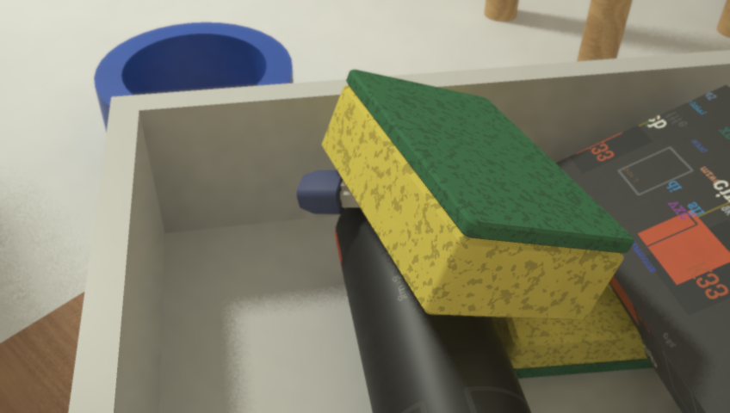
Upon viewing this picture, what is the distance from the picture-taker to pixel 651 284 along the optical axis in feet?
0.934

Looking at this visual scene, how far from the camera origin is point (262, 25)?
539 mm

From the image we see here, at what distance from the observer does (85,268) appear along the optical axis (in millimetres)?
355

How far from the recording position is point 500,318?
12.27 inches

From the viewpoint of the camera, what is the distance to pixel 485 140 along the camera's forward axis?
282mm

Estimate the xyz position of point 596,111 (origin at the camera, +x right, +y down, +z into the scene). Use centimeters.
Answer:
(11.3, -4.6, 36.8)

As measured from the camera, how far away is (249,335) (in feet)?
1.059

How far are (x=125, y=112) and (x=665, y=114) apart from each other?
0.244 m

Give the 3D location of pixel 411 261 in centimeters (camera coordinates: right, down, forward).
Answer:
(1.5, 1.8, 24.4)

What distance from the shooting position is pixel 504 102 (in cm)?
35.4

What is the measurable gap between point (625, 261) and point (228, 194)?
0.182 metres

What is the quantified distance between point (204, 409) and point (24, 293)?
0.111m

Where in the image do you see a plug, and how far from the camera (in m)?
[324,193], 0.306 m

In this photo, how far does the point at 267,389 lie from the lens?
0.993 feet

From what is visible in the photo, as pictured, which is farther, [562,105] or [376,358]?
[562,105]

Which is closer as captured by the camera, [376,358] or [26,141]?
[376,358]

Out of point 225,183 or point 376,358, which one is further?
point 225,183

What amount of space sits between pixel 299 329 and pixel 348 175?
78mm
